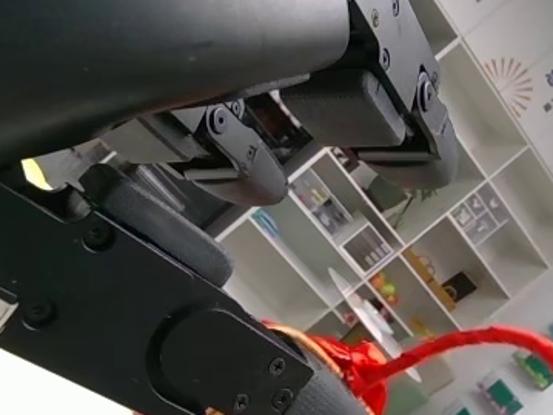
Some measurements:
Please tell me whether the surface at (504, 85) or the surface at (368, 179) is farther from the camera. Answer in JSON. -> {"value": "surface at (368, 179)"}
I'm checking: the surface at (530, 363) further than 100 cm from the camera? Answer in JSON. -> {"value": true}
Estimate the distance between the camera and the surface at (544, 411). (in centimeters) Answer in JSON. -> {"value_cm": 322}
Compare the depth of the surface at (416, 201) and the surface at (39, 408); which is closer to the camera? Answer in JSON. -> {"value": "surface at (39, 408)"}
